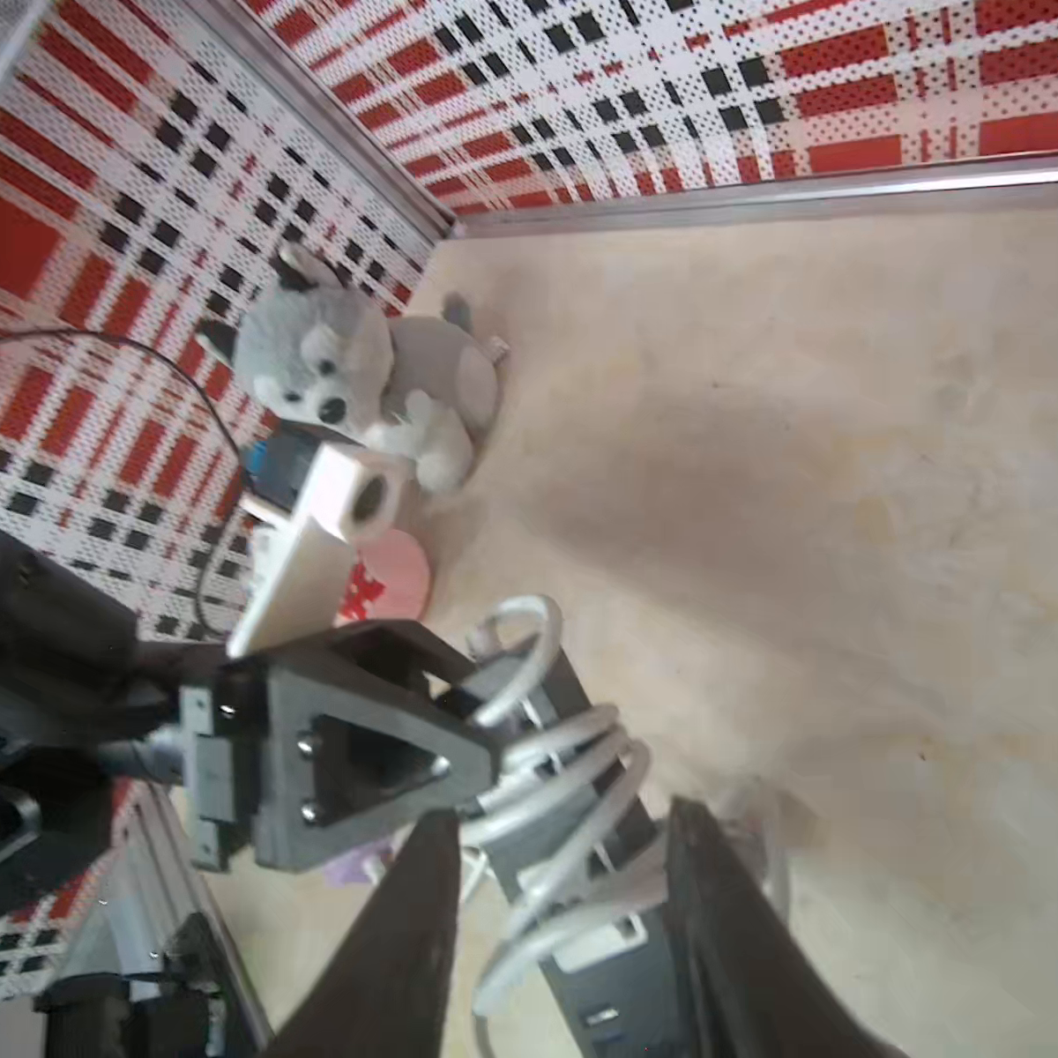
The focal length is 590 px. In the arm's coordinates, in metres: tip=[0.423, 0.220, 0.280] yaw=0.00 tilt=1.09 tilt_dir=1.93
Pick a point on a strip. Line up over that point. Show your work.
Strip: at (607, 980)
Where the gripper would land: (867, 879)
Gap right in the image ≈ -0.060 m
Gap up in the image ≈ -0.029 m
Image right, in the arm's axes = (cos(yaw), sin(yaw)) = (cos(0.00), sin(0.00)) = (1.000, 0.000)
Image up, in the arm's axes = (-sin(yaw), cos(yaw)) = (0.000, 1.000)
Move = gap right * image right + gap up * image up = -0.060 * (1.000, 0.000) + (-0.029) * (0.000, 1.000) = (-0.060, -0.029) m
Goal = tip + move = (0.423, 0.220) + (-0.060, -0.029) = (0.363, 0.191) m
Length of the move = sqrt((-0.060)^2 + (-0.029)^2) = 0.067 m
Lined up before the move (within 0.02 m)? 0.067 >= 0.02, so no
